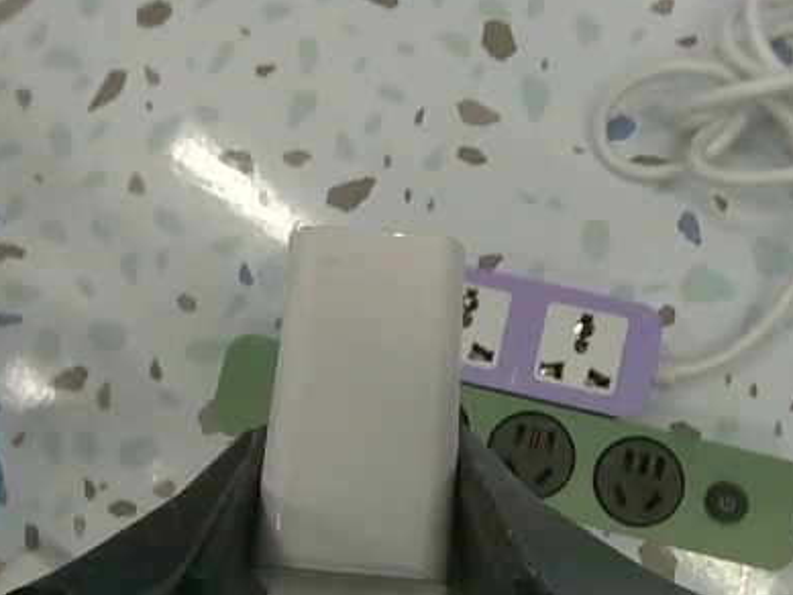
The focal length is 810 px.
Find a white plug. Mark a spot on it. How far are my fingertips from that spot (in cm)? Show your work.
Where the fingertips would meet: at (357, 443), depth ≈ 14.9 cm
White plug: at (359, 386), depth ≈ 12.5 cm
Forward = object depth − fingertip depth = 12.5 − 14.9 = -2.4 cm
Right of the fingertips ≈ 0.1 cm
Down from the fingertips ≈ -1.2 cm
Total distance = √(forward² + right² + down²) = √((-2.4)² + 0.1² + (-1.2)²) = 2.7 cm
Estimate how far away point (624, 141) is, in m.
0.371
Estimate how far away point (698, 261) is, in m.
0.362
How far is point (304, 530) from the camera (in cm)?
11.5
